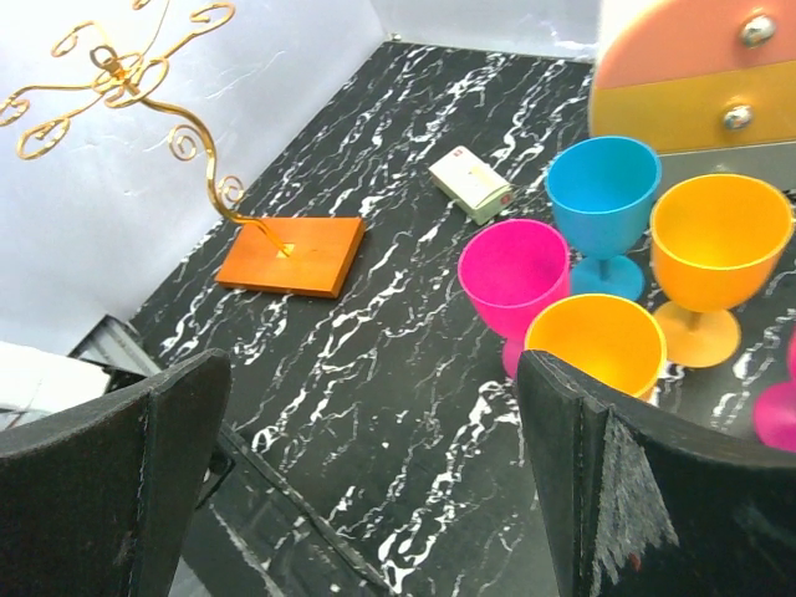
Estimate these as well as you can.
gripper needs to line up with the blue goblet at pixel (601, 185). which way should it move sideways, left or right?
Right.
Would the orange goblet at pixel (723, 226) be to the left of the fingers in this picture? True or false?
False.
